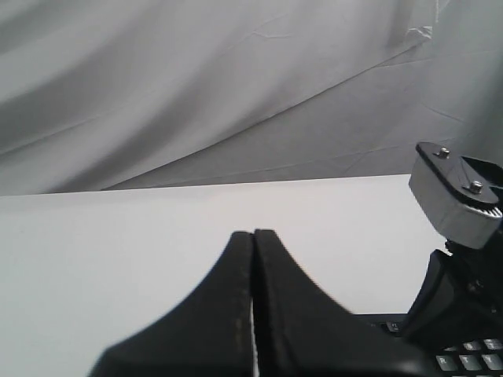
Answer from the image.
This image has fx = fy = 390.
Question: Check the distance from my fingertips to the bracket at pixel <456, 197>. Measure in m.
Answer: 0.072

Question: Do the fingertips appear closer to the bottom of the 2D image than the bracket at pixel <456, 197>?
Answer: yes

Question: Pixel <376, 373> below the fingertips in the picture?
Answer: yes

